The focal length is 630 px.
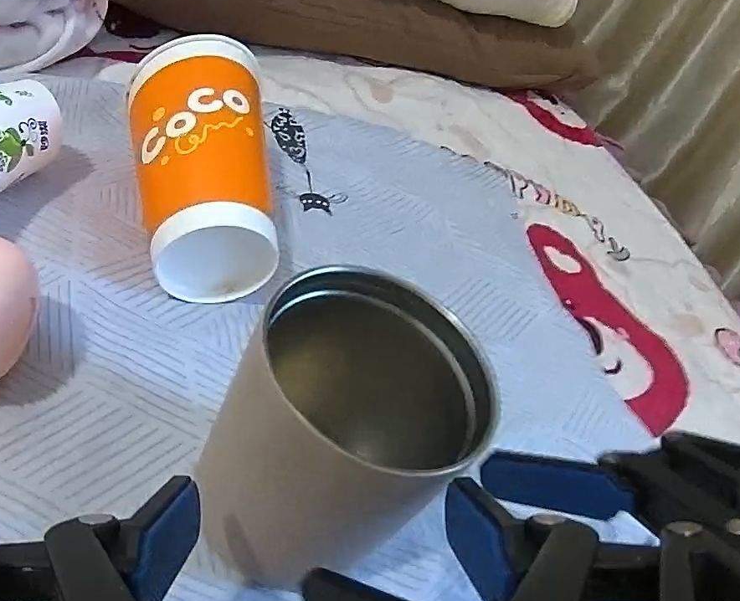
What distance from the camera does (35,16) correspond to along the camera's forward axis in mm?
367

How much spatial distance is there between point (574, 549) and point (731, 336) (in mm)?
670

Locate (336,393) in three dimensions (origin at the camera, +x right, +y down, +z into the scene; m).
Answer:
(-0.010, 0.028, 0.191)

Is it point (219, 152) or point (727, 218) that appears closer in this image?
point (219, 152)

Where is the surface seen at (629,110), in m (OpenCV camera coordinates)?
(0.554, -0.407, 1.206)

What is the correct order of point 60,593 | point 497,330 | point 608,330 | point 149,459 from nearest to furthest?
point 60,593
point 149,459
point 497,330
point 608,330

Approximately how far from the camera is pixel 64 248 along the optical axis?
287 mm

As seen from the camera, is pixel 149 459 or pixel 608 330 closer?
pixel 149 459

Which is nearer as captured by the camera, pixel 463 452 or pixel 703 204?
pixel 463 452

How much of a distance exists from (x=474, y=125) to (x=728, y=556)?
647 millimetres

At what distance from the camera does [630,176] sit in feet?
2.663

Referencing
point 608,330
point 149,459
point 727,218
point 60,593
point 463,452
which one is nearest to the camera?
point 60,593

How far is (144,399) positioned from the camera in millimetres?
253

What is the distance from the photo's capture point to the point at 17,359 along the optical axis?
0.220 meters

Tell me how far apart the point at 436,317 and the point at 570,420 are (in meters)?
0.210

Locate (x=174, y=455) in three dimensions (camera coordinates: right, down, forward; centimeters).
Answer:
(-7.9, 6.3, 24.1)

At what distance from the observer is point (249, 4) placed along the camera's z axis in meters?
0.543

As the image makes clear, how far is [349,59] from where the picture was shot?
0.658 metres

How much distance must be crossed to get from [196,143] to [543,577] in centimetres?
26.0

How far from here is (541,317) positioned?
0.424 meters

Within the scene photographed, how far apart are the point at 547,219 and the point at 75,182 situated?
44.4cm

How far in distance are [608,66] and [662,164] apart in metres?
0.254

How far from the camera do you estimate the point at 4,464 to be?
20.3cm
